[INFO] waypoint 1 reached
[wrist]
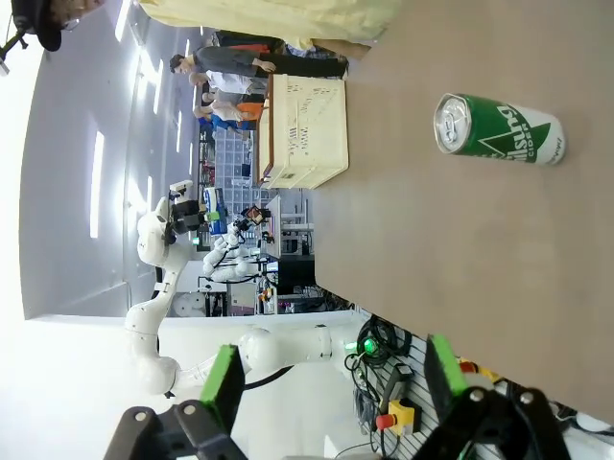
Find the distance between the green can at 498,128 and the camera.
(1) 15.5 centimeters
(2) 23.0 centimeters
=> 2
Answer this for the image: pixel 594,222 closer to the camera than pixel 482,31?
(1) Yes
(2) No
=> 1
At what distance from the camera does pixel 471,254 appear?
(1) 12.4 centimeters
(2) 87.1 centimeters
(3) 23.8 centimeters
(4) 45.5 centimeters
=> 4
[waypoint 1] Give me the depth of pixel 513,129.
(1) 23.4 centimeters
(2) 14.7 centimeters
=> 1
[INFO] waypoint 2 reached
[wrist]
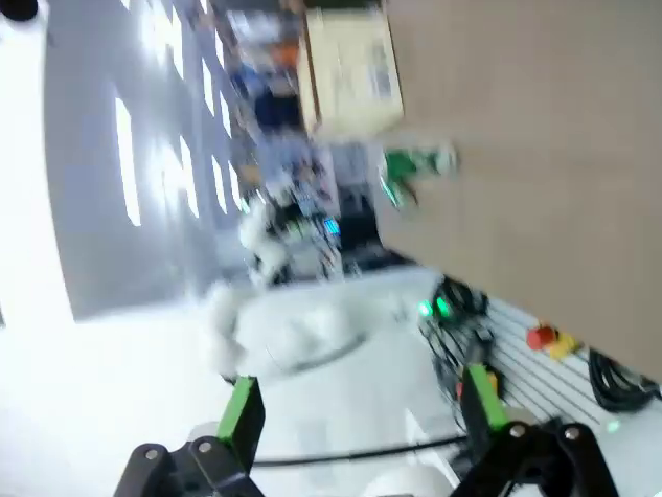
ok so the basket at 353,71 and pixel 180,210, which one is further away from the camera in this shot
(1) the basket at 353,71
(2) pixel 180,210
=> 2
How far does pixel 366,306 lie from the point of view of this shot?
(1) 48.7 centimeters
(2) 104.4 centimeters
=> 2
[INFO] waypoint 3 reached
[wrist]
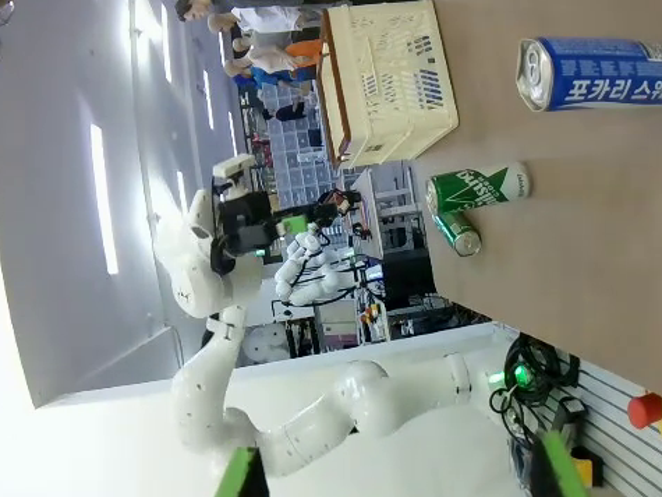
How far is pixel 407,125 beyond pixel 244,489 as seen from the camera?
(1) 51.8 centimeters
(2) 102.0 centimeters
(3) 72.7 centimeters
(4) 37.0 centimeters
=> 3
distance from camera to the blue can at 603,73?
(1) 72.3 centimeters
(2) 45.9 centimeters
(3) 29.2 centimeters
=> 3
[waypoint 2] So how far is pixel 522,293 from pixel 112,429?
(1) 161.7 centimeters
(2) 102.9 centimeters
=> 1
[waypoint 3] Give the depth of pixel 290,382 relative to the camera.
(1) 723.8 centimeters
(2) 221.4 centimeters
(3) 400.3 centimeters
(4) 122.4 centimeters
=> 4
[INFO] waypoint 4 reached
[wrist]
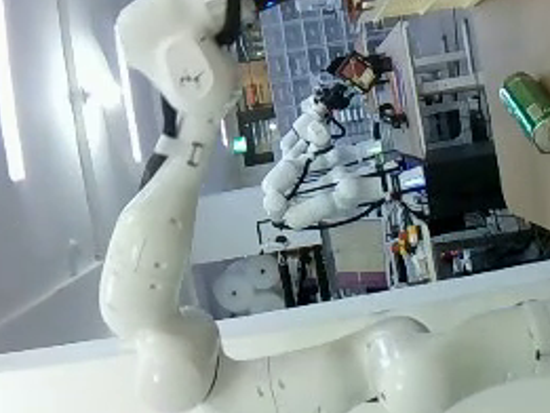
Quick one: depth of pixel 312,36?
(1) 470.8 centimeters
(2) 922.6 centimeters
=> 1
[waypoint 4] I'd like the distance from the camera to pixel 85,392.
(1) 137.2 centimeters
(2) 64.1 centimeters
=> 1
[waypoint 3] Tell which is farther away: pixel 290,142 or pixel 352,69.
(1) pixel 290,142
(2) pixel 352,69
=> 1
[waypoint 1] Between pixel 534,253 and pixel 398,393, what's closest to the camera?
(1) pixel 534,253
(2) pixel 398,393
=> 1
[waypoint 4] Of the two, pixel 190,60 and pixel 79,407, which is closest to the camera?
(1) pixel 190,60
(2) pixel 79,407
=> 1
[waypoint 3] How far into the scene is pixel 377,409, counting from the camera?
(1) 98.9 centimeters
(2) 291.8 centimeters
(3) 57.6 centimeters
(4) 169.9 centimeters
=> 1
